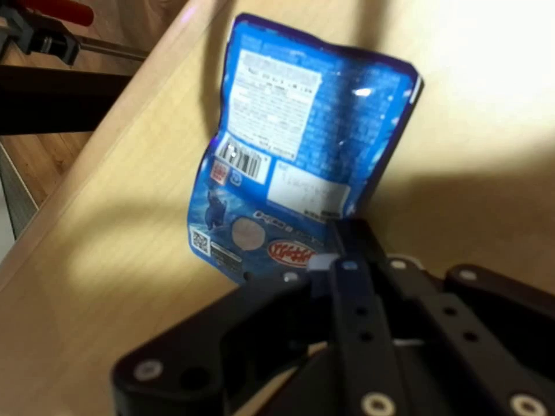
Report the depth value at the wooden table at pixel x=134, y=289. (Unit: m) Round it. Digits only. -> 0.26
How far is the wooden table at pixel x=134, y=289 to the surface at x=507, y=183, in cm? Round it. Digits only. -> 21
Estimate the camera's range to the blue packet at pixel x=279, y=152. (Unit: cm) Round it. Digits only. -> 18
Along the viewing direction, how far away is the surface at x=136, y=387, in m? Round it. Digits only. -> 0.08
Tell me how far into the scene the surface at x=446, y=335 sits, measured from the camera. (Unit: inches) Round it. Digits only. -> 4
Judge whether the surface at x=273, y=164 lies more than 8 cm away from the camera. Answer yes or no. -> yes
